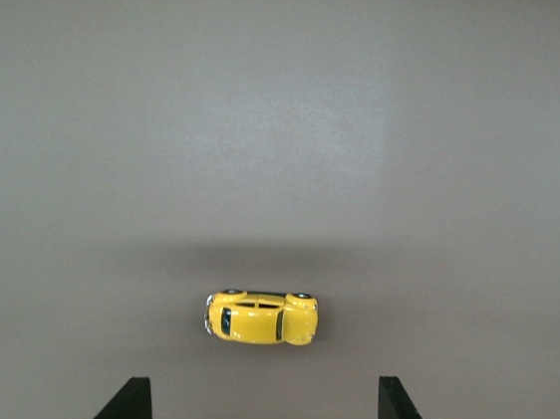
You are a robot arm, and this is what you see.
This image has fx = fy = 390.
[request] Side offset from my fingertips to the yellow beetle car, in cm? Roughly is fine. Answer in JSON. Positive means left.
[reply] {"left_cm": 3}
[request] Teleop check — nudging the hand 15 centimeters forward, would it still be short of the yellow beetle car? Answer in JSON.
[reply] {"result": true}
